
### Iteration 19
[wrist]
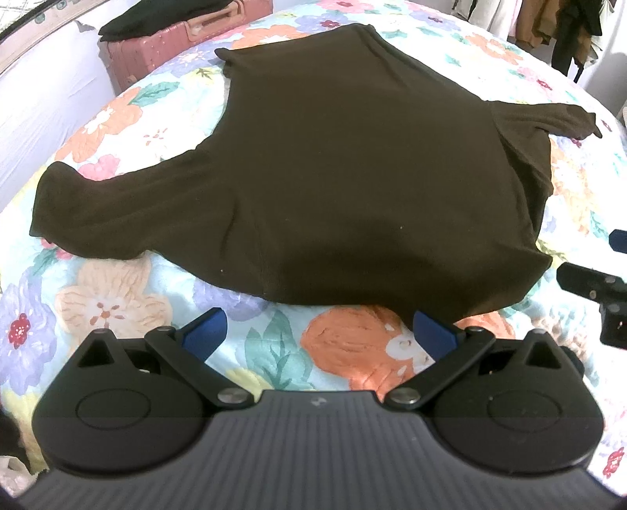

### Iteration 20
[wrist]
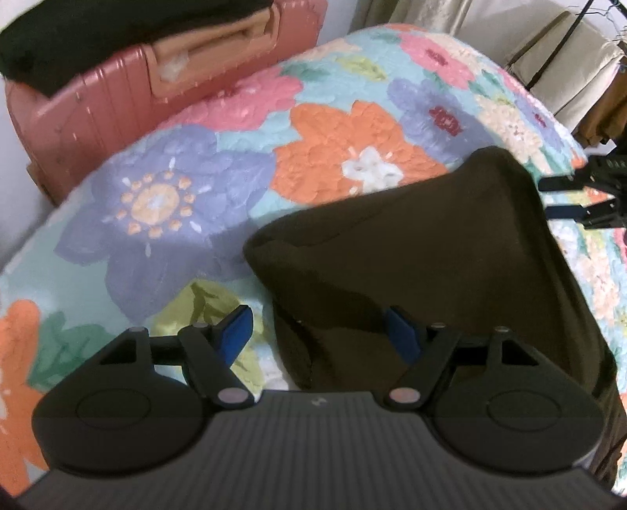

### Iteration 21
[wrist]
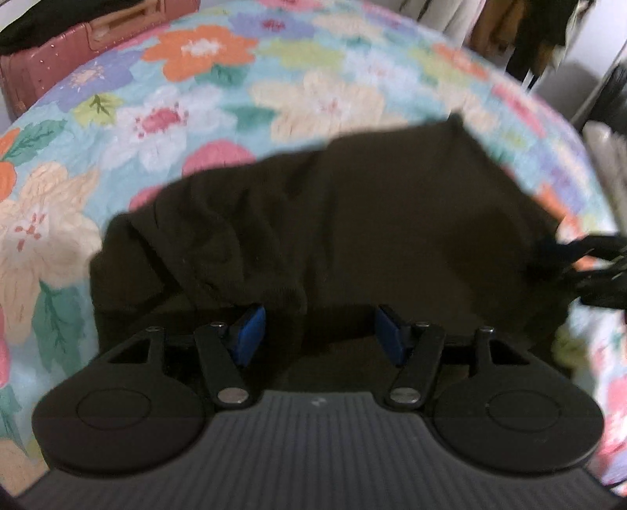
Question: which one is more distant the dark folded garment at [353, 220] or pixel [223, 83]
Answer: Pixel [223, 83].

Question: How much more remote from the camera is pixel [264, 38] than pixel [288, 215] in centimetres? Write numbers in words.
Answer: Nineteen centimetres.

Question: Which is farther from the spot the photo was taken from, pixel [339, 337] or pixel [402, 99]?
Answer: Pixel [402, 99].

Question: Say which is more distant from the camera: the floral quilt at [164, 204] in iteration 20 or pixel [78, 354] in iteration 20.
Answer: The floral quilt at [164, 204] in iteration 20.

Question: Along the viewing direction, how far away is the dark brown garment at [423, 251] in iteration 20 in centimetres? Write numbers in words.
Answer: Twenty centimetres.

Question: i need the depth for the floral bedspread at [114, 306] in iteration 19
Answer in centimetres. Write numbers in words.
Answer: Twenty-three centimetres.

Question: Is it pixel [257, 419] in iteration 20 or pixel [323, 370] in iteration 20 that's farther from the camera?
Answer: Pixel [323, 370] in iteration 20.

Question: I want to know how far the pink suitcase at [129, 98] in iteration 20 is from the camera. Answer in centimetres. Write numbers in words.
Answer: Nineteen centimetres.

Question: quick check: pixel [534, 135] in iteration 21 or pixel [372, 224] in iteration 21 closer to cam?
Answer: Pixel [372, 224] in iteration 21.

